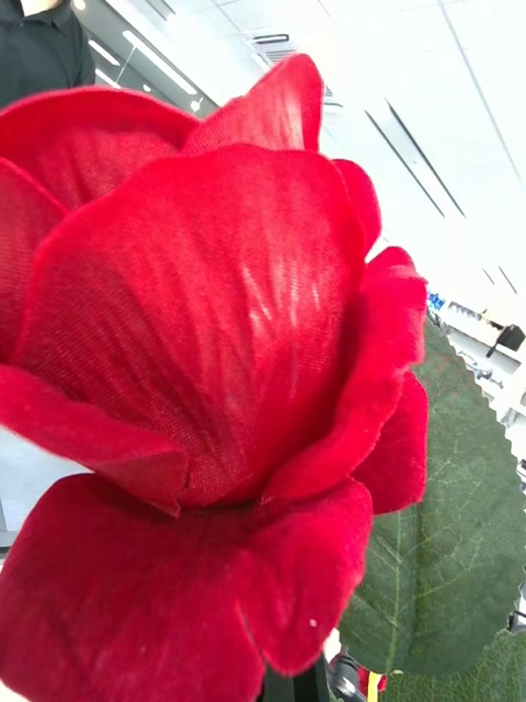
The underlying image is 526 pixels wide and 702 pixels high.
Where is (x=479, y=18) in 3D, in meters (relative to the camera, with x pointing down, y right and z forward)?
(-1.870, 1.227, 2.386)

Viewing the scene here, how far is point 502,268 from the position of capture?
5.06m

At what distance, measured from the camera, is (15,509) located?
1.47m

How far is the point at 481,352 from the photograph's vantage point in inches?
232.98

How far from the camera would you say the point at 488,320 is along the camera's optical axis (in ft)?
18.17

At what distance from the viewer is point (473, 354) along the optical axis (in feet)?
19.55

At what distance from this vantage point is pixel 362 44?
3.08 meters

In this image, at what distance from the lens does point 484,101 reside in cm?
289.5

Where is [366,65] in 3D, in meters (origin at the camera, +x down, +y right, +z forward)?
(-2.180, 0.807, 3.240)

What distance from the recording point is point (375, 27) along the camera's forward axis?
2.86 m

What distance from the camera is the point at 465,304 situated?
18.513ft

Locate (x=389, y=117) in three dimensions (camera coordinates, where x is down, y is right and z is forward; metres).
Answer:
(-2.034, 1.123, 3.713)

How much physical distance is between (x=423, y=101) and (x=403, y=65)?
1.133ft
